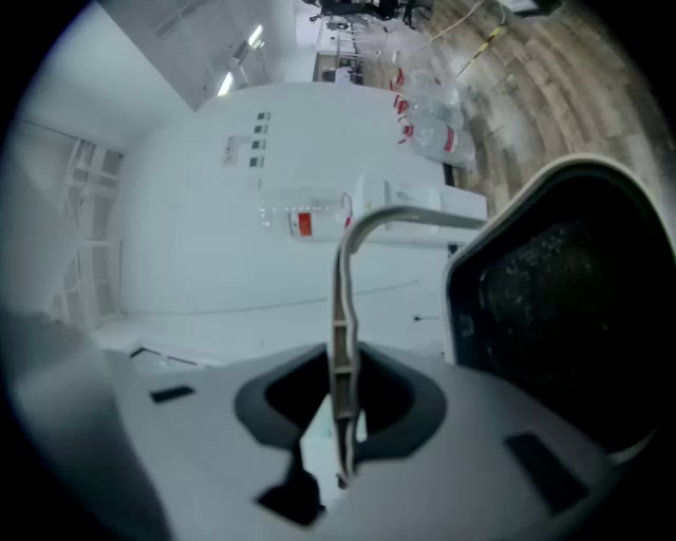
what is distance of pixel x=281, y=252 to the camera
(in centimetres) Reply in plain English. Answer: Measured from the camera, pixel x=281, y=252 is 88.7 centimetres away.
For my depth test, please say which of pixel x=330, y=152 and pixel x=358, y=209 is the farther object. Reply in plain English. Answer: Of pixel x=330, y=152 and pixel x=358, y=209, the one farther from the camera is pixel x=330, y=152.
closest to cam between pixel x=466, y=173 and pixel x=285, y=203? Reply in plain English. Answer: In this photo, of pixel x=466, y=173 and pixel x=285, y=203, the one closer to the camera is pixel x=285, y=203.
Pixel x=359, y=257 — depth (centimetres)? Reply in plain English. Answer: Measured from the camera, pixel x=359, y=257 is 93.5 centimetres away.
What distance separates pixel x=212, y=166 from the camera (centimetres)? Reply in plain English. Answer: In this image, the depth of pixel x=212, y=166 is roughly 79.1 centimetres.
what's the real distance pixel x=281, y=252 to pixel x=358, y=209
(in centimetres) Reply in plain English. Answer: Between pixel x=281, y=252 and pixel x=358, y=209, the distance is 49.9 centimetres.
